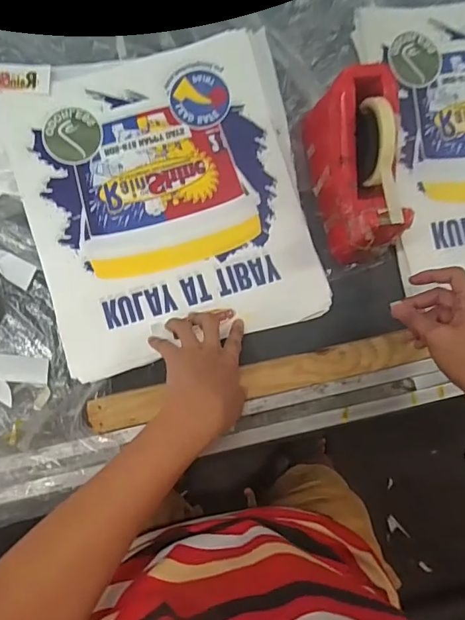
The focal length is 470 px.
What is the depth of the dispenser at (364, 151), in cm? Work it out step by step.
Opposite edges: (344, 69), (368, 260)
Actual span ≈ 22.3 cm
Span in the image = √((368 − 344)² + (260 − 69)²) = 193 px
Depth = focal length × actual span / span in the image = 470 × 22.3 / 193 = 54.3 cm
